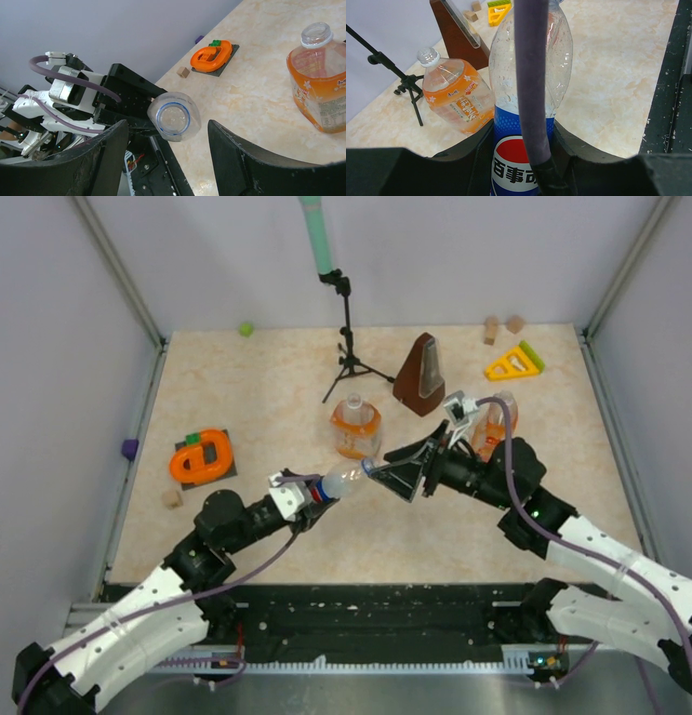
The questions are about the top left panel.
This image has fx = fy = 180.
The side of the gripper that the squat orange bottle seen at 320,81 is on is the right.
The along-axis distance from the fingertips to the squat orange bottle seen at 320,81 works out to 83 mm.
